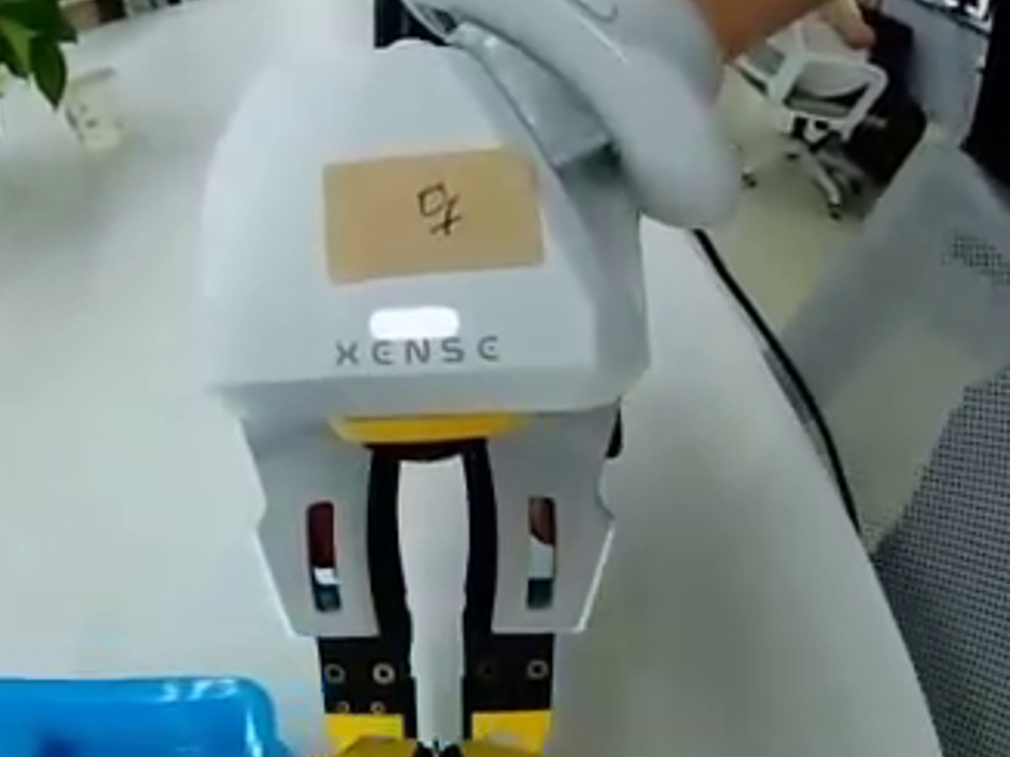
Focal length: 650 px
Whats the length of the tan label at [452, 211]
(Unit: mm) Approximately 26 mm
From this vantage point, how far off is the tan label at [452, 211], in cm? Approximately 7.3 cm
